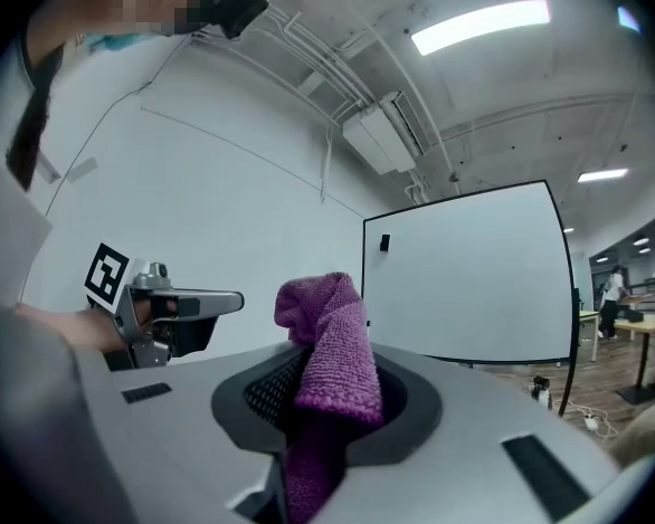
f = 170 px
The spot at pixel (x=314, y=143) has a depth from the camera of 1.611 m.
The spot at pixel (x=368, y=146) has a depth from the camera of 1.737 m.
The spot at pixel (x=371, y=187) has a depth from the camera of 2.379 m.
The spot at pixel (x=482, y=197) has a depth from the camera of 0.681 m.
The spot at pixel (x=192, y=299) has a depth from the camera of 0.161 m.
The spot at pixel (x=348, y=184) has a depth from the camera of 1.939 m.
